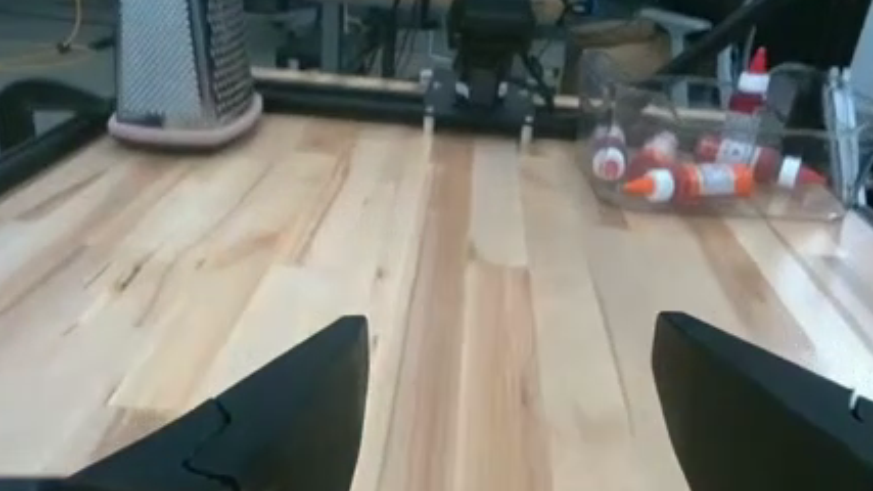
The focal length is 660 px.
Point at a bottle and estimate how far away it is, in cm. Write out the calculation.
Location: (685, 183)
Endpoints: (624, 188), (752, 177)
Apparent size = sqrt((752 - 624)^2 + (188 - 177)^2) = 128 px
True size: about 11.4 cm
Distance = focal length * true size / apparent size = 660 * 11.4 / 128 = 58.8 cm
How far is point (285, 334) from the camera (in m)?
0.380
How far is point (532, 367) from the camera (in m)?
0.372
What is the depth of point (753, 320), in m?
0.437
